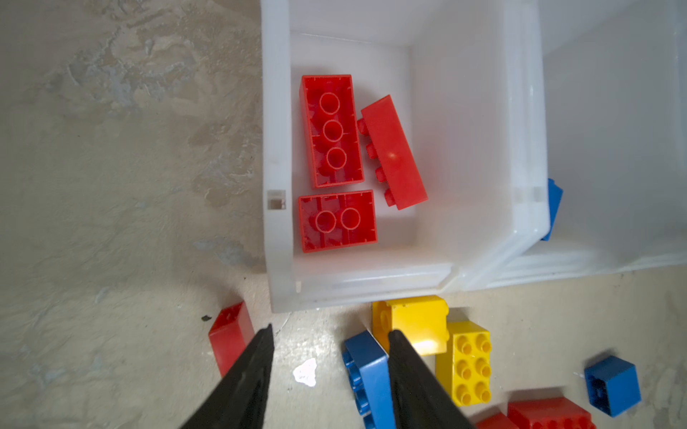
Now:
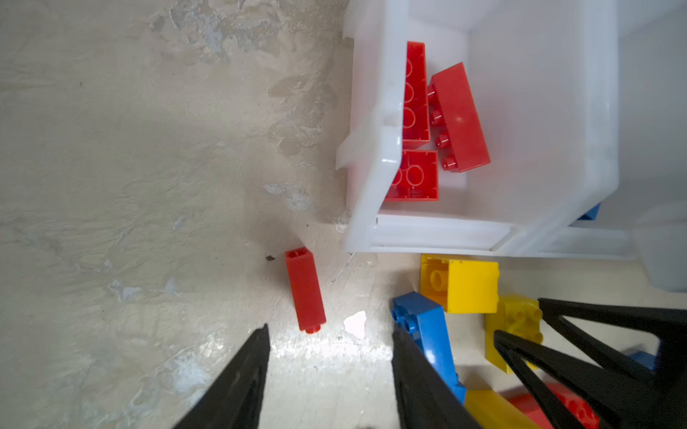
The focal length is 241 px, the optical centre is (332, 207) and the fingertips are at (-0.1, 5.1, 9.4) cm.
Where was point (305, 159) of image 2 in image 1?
[236, 209]
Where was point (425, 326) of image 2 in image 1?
[368, 377]
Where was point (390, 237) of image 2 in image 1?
[323, 291]
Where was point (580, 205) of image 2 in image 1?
[514, 248]
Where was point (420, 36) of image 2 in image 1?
[347, 66]
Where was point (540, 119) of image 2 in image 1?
[471, 155]
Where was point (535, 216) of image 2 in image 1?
[473, 257]
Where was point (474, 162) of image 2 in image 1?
[412, 199]
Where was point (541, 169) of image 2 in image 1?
[475, 209]
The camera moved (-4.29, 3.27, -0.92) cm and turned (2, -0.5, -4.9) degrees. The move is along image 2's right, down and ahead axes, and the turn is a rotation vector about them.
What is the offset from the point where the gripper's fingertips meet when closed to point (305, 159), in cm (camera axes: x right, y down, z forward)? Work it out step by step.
Match in image 1: (236, 209)
Lens distortion: small
Without the rotation = (236, 209) rotated by (-2, 0.5, 4.9) degrees = (238, 209)
Disparity in x = 238 − 305 = -67 px
Pixels from centre = 238 − 332 = -94 px
Depth = (focal length × move right − pixels from centre × move ahead) ÷ disparity = (241 × (-4.29) − (-94) × (-0.92)) ÷ (-67) = (-1033.89 − 86.48) ÷ (-67) = -1120.37 ÷ (-67) = 16.7 cm
Right of the camera ≈ -1.9 cm
Down from the camera ≈ -3.1 cm
Offset = (right, down, depth) − fingertips = (-1.9, -3.1, 16.7) − (-0.1, 5.1, 9.4) = (-1.8, -8.2, 7.3) cm
Between the fingers? no
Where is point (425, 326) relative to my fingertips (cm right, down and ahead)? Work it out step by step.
Match in image 1: (368, 377)
Lens distortion: small
Without the rotation = (368, 377) rotated by (-2, 0.5, 4.9) degrees = (356, 393)
Disparity in x = 356 − 425 = -69 px
Pixels from centre = 356 − 332 = 24 px
Depth = (focal length × move right − pixels from centre × move ahead) ÷ disparity = (241 × (-4.29) − 24 × (-0.92)) ÷ (-69) = (-1033.89 − (-22.08)) ÷ (-69) = -1011.81 ÷ (-69) = 14.7 cm
Right of the camera ≈ 5.7 cm
Down from the camera ≈ 6.7 cm
Offset = (right, down, depth) − fingertips = (5.7, 6.7, 14.7) − (-0.1, 5.1, 9.4) = (5.8, 1.6, 5.3) cm
Between the fingers? no
